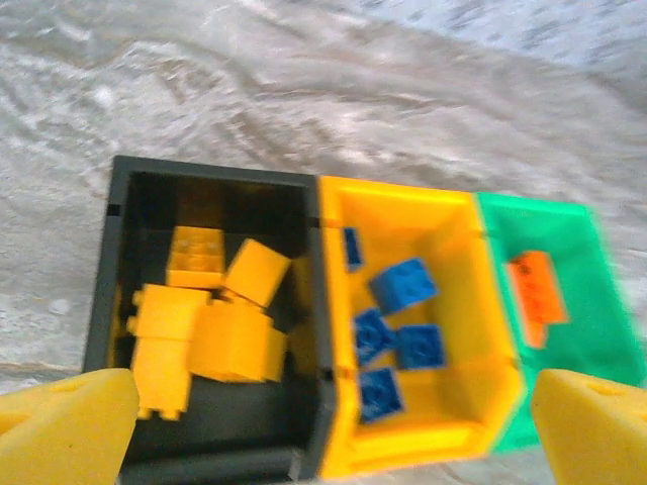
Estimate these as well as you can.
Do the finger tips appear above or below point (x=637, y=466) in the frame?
Above.
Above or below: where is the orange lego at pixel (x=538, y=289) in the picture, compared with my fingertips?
Above.
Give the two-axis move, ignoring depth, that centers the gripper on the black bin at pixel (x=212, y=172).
Left: 72 mm and up: 8 mm.
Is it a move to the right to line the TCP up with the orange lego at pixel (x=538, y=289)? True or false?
True.
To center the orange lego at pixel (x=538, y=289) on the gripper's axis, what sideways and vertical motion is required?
Right: 178 mm and down: 112 mm.
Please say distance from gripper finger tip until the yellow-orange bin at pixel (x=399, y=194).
199 mm.
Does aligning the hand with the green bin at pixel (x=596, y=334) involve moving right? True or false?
True.
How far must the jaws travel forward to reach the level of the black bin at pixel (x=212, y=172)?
160 mm.
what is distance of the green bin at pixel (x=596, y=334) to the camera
314 mm.
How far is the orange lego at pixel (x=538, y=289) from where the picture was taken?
342 mm.
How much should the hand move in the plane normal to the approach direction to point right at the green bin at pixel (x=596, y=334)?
Right: 211 mm and down: 130 mm.
